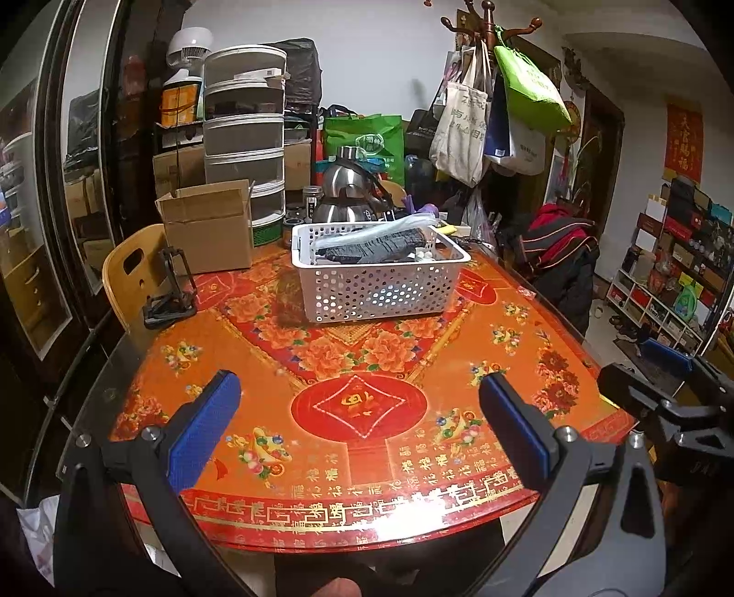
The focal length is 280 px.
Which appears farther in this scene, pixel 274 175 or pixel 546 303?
pixel 274 175

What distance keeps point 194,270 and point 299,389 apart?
0.441 meters

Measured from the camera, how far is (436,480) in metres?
0.258

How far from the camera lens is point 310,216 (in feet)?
2.676

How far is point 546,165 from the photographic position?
177.1 cm

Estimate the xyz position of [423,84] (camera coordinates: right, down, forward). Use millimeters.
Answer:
(381, -1230, 1339)

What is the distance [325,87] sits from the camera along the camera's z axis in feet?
4.113

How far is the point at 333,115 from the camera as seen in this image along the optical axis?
50.37 inches

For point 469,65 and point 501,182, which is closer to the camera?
point 469,65

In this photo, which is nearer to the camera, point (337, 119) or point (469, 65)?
point (469, 65)

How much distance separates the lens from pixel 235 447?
27.5 cm

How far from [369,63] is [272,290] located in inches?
57.91

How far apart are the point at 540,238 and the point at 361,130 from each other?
897 millimetres

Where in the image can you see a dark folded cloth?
(372,246)

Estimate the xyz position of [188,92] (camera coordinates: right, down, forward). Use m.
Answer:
(-0.768, -0.881, 0.852)

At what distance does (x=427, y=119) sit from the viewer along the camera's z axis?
135.5 cm

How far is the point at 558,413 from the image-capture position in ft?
1.046

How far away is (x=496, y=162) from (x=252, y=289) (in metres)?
0.907
